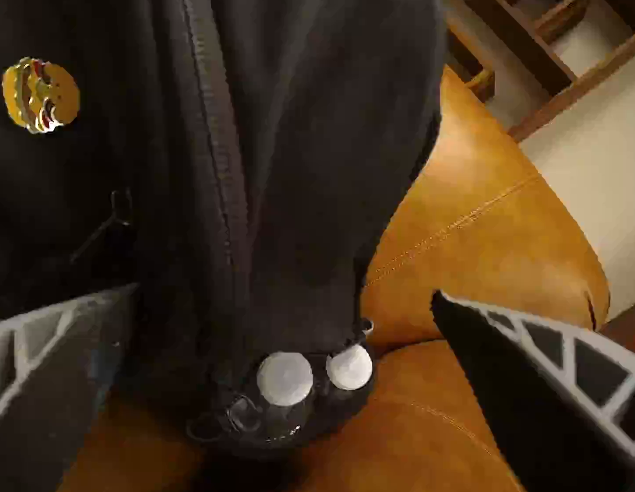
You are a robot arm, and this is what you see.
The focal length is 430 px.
Seen from the camera, pixel [432, 382] lies at a depth of 52 cm.
Weighing pixel [471, 409] against pixel [444, 240] for camera distance, the nearer is pixel [471, 409].
Measured point to point, pixel [558, 311] and pixel [471, 409] are 34 cm apart.
In camera coordinates, pixel [365, 476] has a depth of 31 cm.
The z-distance from the camera to pixel [455, 104] is 77 cm.
The z-distance from the camera to pixel [558, 311] is 71 cm.
